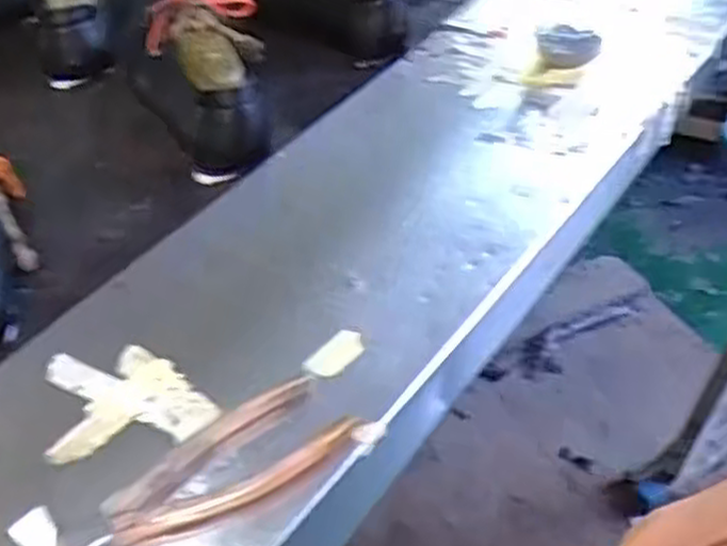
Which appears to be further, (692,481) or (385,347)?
(692,481)

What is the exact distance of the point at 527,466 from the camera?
1.106 metres

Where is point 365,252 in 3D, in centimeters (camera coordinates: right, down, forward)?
(0.1, -1.3, 55.8)

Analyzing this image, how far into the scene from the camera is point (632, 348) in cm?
128.6

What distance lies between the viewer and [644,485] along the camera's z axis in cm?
104.9

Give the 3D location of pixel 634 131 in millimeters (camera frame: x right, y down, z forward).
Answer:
(203, -105, 652)

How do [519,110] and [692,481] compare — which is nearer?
[519,110]

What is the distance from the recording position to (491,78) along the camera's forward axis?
707 millimetres

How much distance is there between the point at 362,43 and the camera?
2.668ft

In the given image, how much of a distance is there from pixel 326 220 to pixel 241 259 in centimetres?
6.4

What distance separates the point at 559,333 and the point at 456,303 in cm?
79.7

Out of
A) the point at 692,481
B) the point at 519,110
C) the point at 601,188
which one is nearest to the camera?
the point at 601,188

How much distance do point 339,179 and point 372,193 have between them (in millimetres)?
25

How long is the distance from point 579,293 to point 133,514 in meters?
1.002

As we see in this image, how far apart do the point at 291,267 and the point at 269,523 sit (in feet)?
0.592

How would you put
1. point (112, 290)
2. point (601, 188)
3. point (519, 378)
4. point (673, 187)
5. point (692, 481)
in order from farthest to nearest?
point (673, 187) > point (519, 378) > point (692, 481) > point (601, 188) > point (112, 290)

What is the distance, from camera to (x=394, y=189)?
604 millimetres

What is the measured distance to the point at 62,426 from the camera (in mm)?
464

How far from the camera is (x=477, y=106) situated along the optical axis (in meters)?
0.683

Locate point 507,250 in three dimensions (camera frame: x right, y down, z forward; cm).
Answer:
(9.3, -1.5, 55.7)

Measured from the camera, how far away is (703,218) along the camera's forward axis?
163.2 centimetres

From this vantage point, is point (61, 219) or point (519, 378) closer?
point (61, 219)

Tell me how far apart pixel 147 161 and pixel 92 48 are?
0.680 ft
